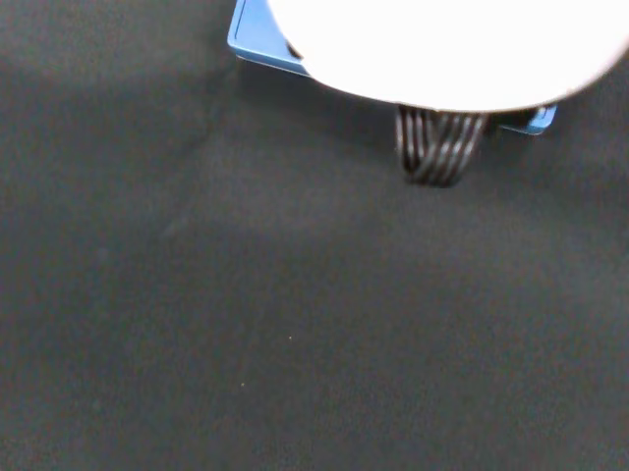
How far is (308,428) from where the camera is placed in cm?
24.4

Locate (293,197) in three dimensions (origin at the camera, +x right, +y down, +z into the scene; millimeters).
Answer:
(-11, -18, 284)

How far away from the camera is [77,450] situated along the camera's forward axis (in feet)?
0.794

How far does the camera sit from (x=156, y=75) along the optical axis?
312mm

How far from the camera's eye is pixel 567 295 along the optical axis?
0.863 ft

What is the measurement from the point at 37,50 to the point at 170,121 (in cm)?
8.6

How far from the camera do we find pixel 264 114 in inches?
11.91

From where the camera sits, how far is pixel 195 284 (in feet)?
0.882

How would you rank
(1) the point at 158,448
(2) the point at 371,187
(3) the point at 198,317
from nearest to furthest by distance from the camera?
1. (1) the point at 158,448
2. (3) the point at 198,317
3. (2) the point at 371,187

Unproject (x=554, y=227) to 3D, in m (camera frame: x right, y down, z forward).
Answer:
(0.109, -0.004, 0.276)

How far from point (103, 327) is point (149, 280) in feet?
0.091

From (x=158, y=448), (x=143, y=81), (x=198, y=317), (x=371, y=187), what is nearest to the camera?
(x=158, y=448)

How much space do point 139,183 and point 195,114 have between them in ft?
0.151

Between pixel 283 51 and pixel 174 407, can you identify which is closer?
pixel 174 407

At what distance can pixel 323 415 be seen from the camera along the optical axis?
245mm

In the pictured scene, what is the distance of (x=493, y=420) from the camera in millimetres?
244

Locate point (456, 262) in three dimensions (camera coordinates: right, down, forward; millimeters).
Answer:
(63, 12, 270)

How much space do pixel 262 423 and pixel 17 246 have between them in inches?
5.49

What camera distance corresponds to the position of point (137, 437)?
0.244 m

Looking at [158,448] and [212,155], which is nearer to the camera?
[158,448]

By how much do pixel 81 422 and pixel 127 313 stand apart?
0.047 m

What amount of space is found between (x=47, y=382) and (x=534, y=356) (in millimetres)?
203

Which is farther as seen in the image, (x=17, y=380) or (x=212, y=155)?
(x=212, y=155)
